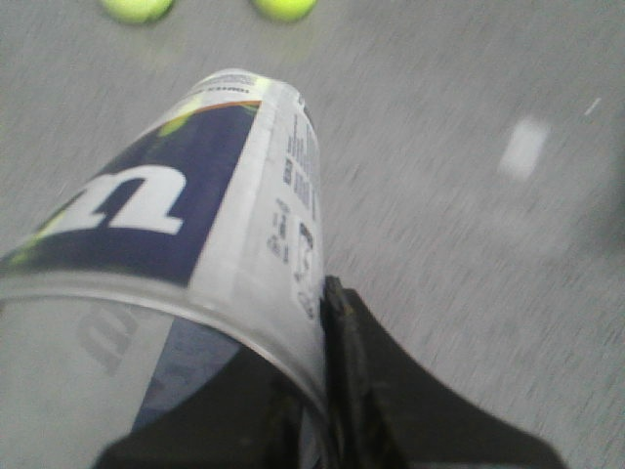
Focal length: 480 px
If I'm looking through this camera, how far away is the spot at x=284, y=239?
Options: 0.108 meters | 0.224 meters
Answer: 0.108 meters
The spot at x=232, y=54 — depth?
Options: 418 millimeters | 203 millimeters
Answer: 418 millimeters
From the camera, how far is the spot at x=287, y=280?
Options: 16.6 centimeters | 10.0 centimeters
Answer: 10.0 centimeters
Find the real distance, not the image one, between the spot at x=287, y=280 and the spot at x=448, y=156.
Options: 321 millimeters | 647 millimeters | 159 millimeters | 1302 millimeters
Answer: 321 millimeters
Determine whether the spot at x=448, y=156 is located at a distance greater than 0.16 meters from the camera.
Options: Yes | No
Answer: Yes
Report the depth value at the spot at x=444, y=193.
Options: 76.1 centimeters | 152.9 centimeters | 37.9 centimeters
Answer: 37.9 centimeters
